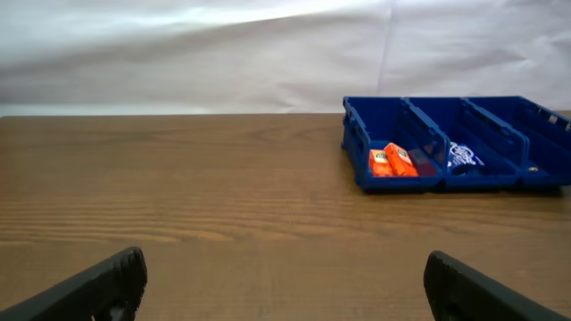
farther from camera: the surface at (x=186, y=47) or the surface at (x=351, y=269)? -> surface at (x=186, y=47)
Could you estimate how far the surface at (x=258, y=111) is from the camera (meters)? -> 0.61
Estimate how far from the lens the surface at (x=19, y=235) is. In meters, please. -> 0.32
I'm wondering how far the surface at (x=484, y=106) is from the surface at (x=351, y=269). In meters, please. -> 0.39
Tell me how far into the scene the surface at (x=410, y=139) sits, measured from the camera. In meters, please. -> 0.42
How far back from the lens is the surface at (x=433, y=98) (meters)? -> 0.47
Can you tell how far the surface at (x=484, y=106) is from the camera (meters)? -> 0.48
